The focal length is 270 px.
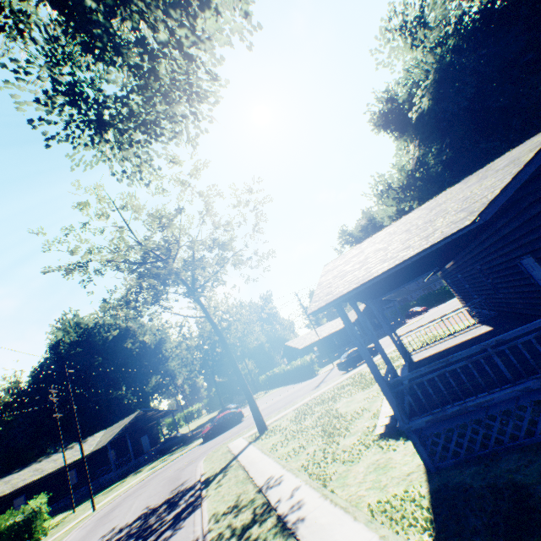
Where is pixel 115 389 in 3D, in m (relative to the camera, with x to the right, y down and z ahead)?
(-29.32, 22.45, 51.12)

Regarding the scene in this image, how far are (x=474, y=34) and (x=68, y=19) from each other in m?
23.5

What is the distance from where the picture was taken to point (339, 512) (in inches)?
249

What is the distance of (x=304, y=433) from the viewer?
14172mm

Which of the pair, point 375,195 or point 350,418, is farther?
point 375,195

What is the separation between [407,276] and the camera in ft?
39.5

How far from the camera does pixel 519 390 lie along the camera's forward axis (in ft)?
18.5

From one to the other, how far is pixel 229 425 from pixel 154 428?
22.7m

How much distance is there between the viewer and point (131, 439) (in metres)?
41.2

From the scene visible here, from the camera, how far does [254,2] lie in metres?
19.3

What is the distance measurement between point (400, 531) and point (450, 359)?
11.7ft

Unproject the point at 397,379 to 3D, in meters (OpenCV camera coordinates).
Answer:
(3.19, 2.73, 6.79)

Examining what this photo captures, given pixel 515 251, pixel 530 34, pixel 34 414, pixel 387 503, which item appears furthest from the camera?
pixel 34 414

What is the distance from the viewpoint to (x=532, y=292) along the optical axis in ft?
28.5

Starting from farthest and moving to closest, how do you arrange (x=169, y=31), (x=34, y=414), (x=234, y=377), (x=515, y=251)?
(x=234, y=377)
(x=34, y=414)
(x=169, y=31)
(x=515, y=251)

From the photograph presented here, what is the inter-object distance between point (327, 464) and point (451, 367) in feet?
19.0

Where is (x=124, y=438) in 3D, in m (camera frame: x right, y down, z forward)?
(-21.93, 25.24, 40.69)

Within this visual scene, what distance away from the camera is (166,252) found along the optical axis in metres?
17.9

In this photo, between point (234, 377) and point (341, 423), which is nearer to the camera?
point (341, 423)

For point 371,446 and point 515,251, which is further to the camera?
point 371,446

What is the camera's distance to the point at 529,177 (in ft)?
19.6

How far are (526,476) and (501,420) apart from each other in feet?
7.67

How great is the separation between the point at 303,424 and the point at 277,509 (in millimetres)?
8452
